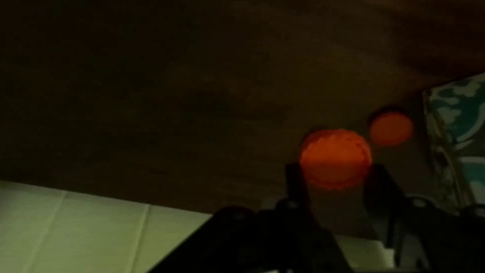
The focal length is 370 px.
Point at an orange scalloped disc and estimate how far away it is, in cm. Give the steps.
Pixel: (336, 150)
Endpoints: (299, 159), (371, 159)
Span in the image = 371 - 299 = 72 px
Real span: about 3.1 cm
Distance = focal length * real span / span in the image = 370 * 3.1 / 72 = 15.9 cm
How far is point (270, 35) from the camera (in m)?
0.23
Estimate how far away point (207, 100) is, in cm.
27.1
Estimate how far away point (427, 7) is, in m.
0.22
